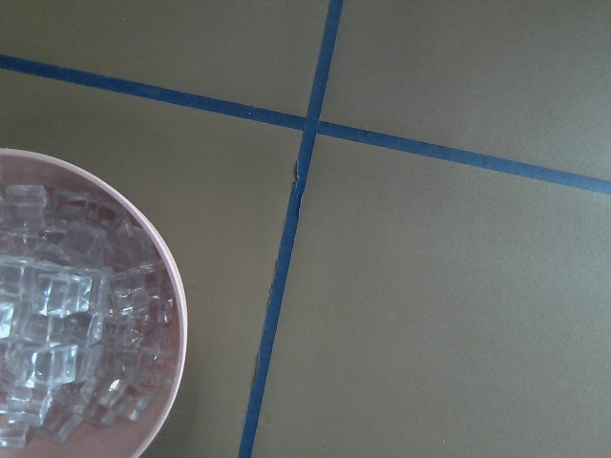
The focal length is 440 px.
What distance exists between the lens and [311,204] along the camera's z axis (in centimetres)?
34.0

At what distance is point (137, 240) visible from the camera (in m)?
0.289

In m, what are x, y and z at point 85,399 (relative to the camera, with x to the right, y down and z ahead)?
(-0.144, 0.112, 0.287)

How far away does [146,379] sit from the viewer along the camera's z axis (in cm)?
29.0

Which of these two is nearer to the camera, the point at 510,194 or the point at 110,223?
the point at 110,223

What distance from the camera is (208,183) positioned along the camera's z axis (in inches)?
13.21

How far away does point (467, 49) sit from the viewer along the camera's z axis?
341 millimetres

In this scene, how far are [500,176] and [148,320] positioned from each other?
280 mm

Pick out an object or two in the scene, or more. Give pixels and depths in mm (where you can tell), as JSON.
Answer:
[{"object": "matt pink bowl", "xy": [179, 315]}, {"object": "ice", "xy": [56, 304], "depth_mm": 276}]

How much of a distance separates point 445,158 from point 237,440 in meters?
0.272

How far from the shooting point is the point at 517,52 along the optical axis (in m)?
0.343

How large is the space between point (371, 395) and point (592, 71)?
0.309 meters

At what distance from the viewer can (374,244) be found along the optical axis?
1.124 ft

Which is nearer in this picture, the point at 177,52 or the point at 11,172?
the point at 11,172

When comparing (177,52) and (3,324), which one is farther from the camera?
(177,52)

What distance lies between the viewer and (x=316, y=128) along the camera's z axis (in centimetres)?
33.8

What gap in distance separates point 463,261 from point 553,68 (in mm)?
167

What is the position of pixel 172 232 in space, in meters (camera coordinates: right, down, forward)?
(-0.102, 0.004, 0.336)
